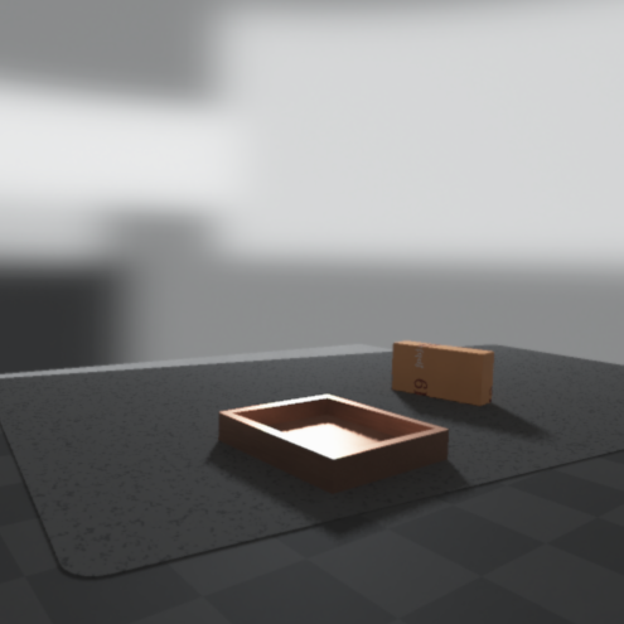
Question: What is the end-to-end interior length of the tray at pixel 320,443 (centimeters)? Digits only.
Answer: 9

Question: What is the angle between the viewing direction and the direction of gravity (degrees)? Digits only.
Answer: 85

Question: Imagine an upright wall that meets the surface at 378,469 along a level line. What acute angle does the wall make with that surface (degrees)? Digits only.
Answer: 0

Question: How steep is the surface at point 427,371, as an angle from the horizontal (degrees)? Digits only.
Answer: 90

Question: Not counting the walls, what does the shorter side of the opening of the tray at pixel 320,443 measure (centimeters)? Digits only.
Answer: 8

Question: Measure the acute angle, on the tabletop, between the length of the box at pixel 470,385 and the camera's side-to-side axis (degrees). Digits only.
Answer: 38

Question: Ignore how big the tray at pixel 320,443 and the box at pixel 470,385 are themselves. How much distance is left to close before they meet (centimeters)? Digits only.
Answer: 12

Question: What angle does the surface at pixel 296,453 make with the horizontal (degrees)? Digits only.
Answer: 90

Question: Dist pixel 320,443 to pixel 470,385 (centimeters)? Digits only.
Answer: 18

